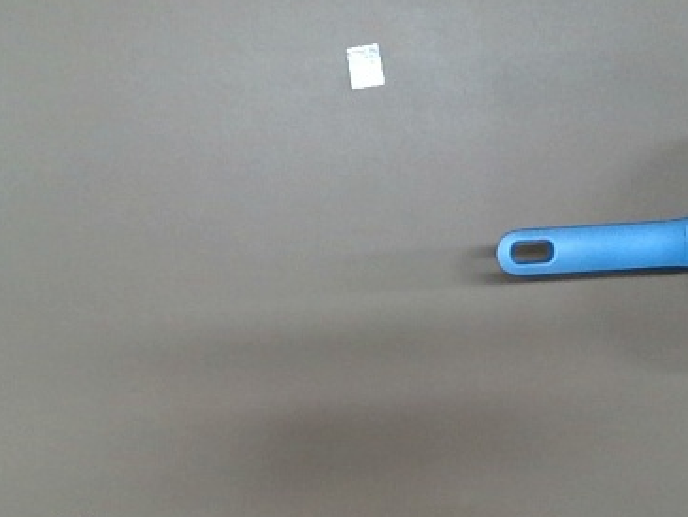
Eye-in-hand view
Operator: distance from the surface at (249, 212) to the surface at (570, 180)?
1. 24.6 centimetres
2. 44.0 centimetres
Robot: 1
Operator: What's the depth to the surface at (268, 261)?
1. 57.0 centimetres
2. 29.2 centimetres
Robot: 1
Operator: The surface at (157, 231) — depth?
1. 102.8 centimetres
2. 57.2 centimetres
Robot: 2
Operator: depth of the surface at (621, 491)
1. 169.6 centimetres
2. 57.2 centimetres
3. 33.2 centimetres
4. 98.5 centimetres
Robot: 2
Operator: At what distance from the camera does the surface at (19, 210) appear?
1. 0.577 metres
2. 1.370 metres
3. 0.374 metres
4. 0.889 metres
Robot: 1
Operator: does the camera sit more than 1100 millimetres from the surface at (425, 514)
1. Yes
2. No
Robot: 2
